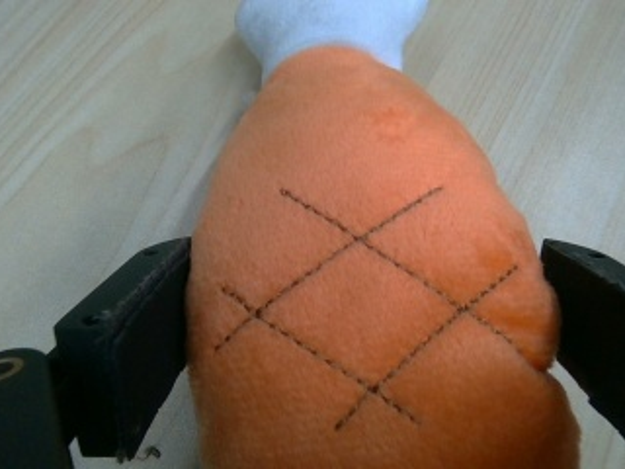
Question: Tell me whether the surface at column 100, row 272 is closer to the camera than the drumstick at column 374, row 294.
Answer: No.

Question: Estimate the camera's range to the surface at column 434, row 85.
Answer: ~5.4 inches.

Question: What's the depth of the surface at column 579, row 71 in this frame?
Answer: ~5.4 inches.

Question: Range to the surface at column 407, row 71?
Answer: ~5.4 inches.

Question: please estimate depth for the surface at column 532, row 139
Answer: ~5.2 inches.

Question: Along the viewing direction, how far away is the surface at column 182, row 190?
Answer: ~5.0 inches.

